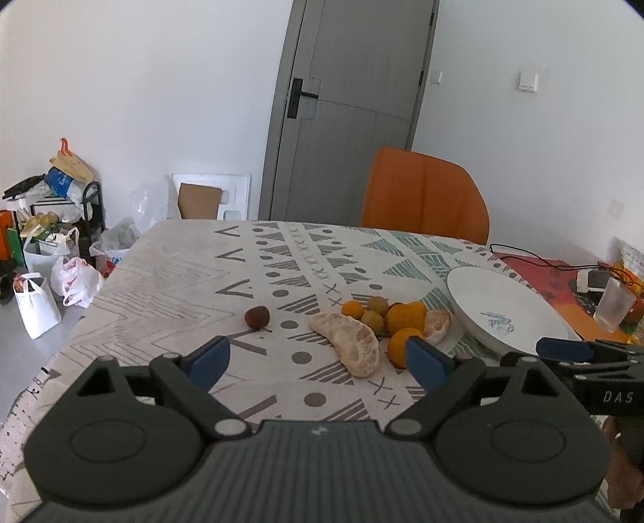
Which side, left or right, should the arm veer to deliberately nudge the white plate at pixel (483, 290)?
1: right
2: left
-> 1
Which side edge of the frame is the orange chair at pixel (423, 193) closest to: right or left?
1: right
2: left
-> 1
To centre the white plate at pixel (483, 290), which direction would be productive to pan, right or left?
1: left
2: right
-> 2
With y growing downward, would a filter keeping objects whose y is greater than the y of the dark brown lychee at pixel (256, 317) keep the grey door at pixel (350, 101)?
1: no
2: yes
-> 1
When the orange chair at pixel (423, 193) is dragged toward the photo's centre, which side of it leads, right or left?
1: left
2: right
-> 1
